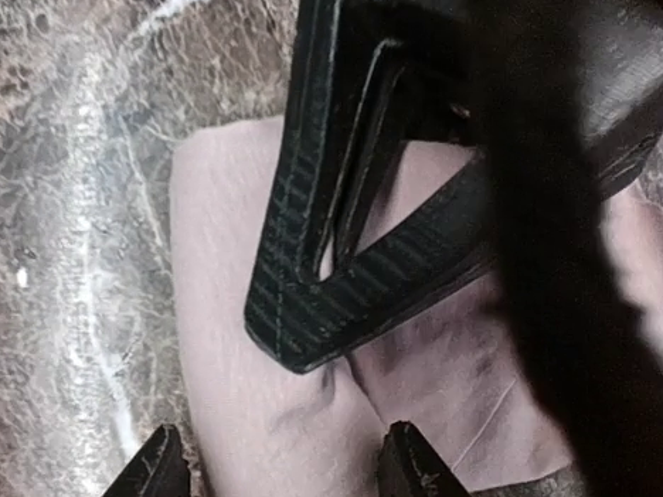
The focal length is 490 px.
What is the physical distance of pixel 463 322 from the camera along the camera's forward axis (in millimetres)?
115

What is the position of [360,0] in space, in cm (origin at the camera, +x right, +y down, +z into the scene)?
(0.5, -4.0, 7.1)

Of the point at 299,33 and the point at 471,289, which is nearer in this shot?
the point at 299,33

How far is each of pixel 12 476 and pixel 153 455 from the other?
0.199ft

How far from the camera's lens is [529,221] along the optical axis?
0.06 m

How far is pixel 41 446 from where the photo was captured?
10.2 cm

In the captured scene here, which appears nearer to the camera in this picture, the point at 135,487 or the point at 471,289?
the point at 135,487

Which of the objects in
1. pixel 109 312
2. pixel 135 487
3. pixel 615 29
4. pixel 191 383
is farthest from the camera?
pixel 109 312

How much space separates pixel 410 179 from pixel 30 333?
0.326ft

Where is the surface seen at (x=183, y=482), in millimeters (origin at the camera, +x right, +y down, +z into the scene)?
(-28, 46, 85)

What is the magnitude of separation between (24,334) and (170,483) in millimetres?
60

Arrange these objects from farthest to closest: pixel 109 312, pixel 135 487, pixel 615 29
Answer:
pixel 109 312
pixel 135 487
pixel 615 29

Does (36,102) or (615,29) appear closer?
(615,29)

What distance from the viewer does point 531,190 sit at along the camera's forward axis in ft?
0.19

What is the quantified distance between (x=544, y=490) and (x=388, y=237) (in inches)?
4.24

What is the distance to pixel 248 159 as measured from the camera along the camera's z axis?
92 mm

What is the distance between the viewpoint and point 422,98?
0.338 feet

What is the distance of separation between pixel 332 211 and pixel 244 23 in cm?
7.2

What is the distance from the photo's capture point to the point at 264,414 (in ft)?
0.28

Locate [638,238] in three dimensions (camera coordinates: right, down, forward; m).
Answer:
(0.094, -0.002, 0.129)

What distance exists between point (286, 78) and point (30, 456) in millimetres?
122

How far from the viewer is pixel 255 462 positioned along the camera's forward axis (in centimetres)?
8.4

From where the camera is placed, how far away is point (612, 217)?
0.13m
